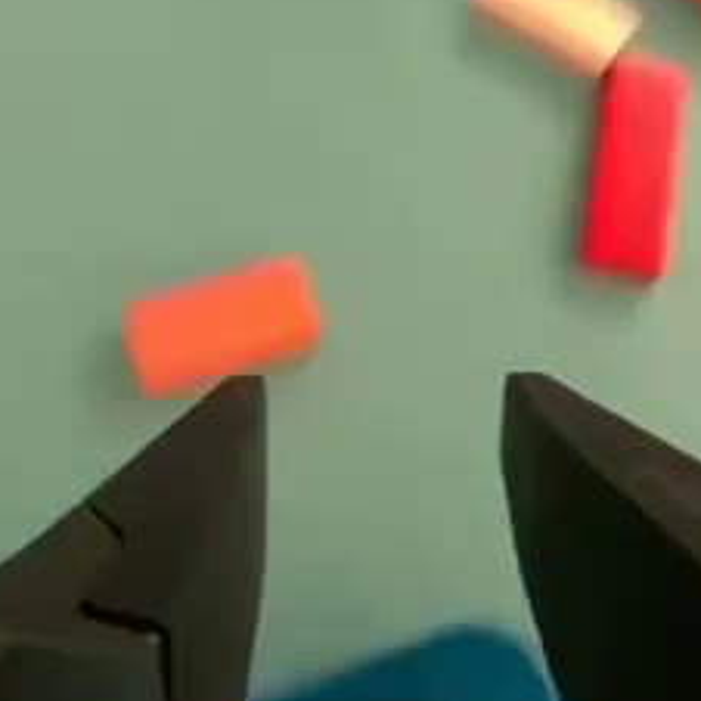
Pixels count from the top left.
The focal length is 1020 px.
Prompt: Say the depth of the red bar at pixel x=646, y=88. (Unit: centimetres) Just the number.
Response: 40

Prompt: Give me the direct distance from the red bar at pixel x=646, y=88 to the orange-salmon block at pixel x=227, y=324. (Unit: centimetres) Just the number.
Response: 19

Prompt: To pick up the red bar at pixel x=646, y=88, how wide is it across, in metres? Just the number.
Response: 0.03

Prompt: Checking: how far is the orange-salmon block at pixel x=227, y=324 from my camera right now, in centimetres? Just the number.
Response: 34

